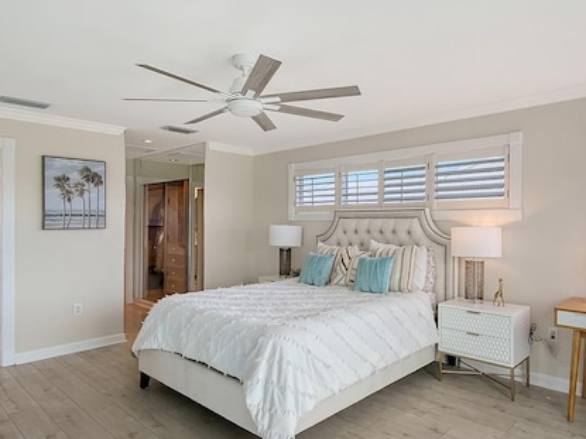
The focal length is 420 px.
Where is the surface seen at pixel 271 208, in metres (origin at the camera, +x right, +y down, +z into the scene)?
(-0.30, -0.17, 6.03)

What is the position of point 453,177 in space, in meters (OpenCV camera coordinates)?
(1.60, -0.42, 4.15)

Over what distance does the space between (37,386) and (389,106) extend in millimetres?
3963

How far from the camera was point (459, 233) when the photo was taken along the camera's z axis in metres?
3.65

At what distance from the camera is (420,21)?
7.31 feet

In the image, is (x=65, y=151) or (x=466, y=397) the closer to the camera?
(x=466, y=397)

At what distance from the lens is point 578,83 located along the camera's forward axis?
325 cm

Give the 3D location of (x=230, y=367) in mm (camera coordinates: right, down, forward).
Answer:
(-391, 935, 2676)

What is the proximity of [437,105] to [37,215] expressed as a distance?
411 cm

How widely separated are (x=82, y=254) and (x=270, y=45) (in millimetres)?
3366

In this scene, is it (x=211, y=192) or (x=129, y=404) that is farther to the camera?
(x=211, y=192)

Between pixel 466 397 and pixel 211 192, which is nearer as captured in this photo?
pixel 466 397

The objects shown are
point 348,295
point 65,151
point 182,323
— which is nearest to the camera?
point 182,323

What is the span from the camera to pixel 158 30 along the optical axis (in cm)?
233

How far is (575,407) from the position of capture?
3209 mm

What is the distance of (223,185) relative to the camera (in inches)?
233

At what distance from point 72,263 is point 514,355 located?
4.37m

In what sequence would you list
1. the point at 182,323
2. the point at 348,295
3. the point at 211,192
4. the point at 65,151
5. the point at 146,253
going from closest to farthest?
the point at 182,323 < the point at 348,295 < the point at 65,151 < the point at 211,192 < the point at 146,253

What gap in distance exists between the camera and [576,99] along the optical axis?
3.40m

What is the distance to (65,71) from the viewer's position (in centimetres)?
299

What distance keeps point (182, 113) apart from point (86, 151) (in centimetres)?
130

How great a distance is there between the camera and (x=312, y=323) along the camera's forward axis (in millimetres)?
2784

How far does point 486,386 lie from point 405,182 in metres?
2.08
